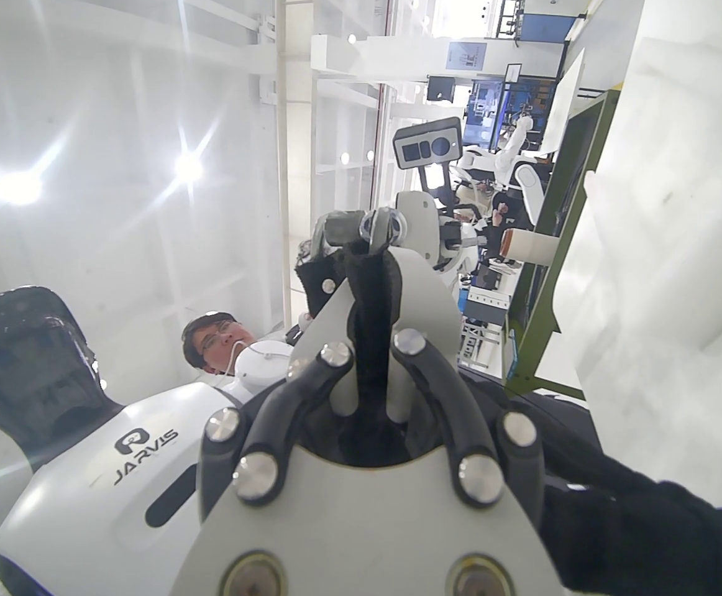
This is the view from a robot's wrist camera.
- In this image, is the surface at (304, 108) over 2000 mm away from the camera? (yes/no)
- yes
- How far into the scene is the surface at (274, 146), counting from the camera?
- Looks like 439.3 cm.
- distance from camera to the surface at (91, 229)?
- The depth is 291.6 cm.
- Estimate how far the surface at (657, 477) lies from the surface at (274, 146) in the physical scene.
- My estimate is 508.8 cm.
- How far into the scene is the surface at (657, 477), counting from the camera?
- The surface at (657, 477) sits about 19.5 cm away.
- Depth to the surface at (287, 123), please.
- About 437.7 cm.
